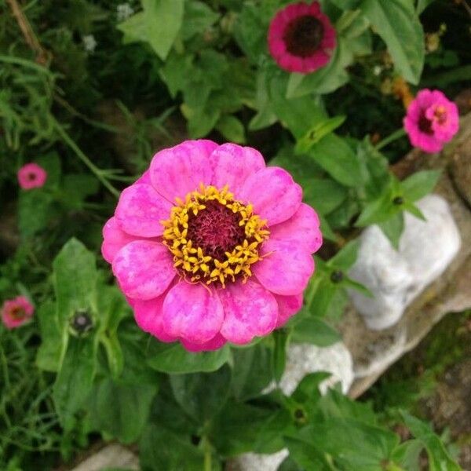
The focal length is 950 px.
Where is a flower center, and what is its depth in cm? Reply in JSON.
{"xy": [213, 236], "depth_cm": 32.4}
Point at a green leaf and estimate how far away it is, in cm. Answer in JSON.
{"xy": [74, 379], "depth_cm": 38.7}
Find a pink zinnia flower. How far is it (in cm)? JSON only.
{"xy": [211, 245], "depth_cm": 32.4}
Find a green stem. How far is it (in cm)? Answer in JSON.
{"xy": [86, 160], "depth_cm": 50.6}
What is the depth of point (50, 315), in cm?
42.4
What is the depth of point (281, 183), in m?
0.327
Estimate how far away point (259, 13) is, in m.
0.485
